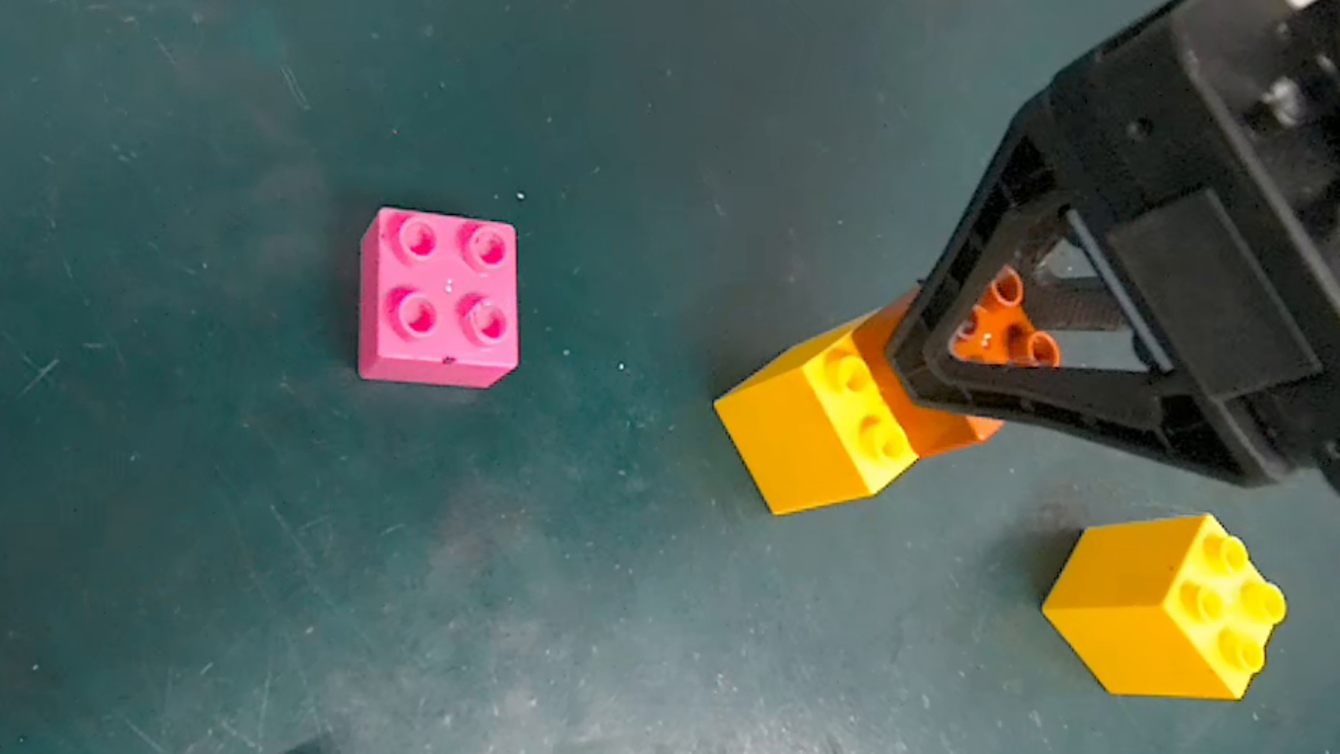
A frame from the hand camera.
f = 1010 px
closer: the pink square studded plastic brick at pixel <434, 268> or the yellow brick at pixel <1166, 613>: The pink square studded plastic brick
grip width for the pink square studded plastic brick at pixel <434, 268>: 33 millimeters
